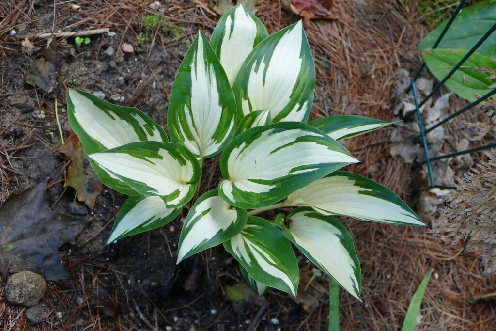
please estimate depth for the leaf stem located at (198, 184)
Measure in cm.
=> The leaf stem located at (198, 184) sits about 49.9 centimeters away.
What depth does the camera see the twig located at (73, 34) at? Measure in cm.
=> Around 53.0 centimeters.
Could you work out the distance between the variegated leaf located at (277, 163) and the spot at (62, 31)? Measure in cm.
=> Around 33.5 centimeters.
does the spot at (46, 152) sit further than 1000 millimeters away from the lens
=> no
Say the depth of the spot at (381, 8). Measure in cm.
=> The spot at (381, 8) sits about 62.5 centimeters away.
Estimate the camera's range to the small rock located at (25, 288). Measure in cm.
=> Around 45.7 centimeters.
